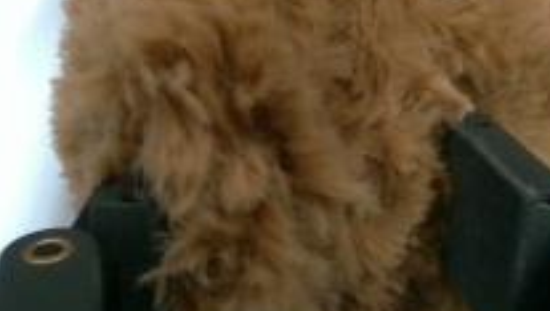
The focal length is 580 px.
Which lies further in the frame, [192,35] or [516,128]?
[516,128]

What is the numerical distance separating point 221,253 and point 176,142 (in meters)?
0.017

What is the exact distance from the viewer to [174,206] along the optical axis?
8.0 cm

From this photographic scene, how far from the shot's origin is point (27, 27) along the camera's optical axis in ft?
0.739

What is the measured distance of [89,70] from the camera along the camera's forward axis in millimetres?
86

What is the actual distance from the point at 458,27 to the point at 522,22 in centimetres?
1.3

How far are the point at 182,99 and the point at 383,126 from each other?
0.098ft

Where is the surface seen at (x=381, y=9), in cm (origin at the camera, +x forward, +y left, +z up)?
(8.6, -1.6, 2.2)

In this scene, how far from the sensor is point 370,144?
86mm

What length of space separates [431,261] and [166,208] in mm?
44

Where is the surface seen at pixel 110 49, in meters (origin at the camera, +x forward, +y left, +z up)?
(0.082, 0.024, 0.015)

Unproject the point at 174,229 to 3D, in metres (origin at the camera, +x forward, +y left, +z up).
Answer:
(0.081, 0.014, -0.010)

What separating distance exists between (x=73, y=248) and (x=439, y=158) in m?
0.056

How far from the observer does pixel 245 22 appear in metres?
0.078

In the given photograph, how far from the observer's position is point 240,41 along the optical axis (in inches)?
3.07

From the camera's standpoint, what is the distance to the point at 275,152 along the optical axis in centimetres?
8.1

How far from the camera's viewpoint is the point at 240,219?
8.1cm

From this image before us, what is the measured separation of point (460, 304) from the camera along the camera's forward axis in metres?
0.097

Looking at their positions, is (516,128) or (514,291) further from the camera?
(516,128)

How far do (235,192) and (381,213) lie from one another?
23 mm
